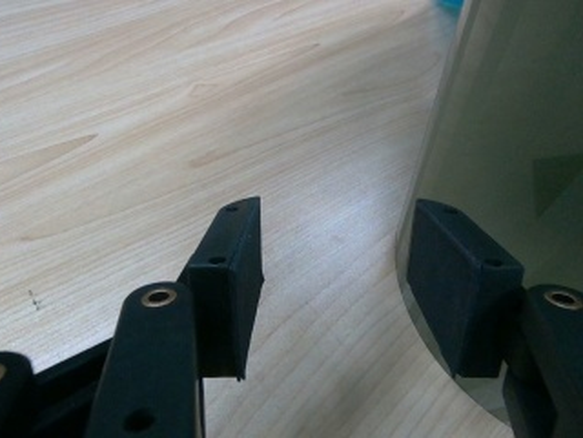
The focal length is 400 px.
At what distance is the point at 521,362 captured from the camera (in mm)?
70

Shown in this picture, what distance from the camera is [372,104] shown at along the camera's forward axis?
0.27 metres

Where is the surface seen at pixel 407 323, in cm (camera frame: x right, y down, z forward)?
(5.3, 4.8, 17.9)

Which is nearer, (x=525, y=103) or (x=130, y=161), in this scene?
(x=525, y=103)

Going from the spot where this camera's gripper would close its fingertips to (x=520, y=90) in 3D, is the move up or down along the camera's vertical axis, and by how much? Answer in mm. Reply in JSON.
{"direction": "up", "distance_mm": 41}

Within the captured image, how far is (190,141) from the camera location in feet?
0.79

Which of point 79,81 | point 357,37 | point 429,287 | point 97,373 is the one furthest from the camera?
point 357,37

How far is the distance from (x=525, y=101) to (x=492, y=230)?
0.117 ft

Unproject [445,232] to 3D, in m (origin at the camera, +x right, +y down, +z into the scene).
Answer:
(0.035, 0.003, 0.088)

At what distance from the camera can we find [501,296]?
7.4cm

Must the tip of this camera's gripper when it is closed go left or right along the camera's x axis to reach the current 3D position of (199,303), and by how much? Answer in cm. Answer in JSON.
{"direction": "left", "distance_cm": 3.0}

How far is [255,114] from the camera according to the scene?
0.26m

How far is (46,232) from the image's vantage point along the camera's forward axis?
0.20m

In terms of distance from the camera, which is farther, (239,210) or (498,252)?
(239,210)

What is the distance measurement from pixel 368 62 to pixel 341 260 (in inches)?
6.80

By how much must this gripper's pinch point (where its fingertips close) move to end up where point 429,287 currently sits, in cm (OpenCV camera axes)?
(2.1, 0.9, -1.7)

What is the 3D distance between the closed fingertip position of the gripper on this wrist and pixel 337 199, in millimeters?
108

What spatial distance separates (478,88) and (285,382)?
129 mm

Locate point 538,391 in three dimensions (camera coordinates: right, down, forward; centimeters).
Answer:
(4.3, 3.0, 6.7)

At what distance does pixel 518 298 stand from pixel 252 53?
10.63 inches

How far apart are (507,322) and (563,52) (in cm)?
6.3

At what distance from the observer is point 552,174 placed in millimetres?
104

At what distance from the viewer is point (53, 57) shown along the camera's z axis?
0.921 feet

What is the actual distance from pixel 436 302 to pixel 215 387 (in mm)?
106

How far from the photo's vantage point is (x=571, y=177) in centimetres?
10.1

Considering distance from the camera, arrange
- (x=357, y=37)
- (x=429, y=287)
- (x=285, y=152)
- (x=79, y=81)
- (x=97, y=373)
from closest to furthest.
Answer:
(x=97, y=373) → (x=429, y=287) → (x=285, y=152) → (x=79, y=81) → (x=357, y=37)

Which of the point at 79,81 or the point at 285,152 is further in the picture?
the point at 79,81
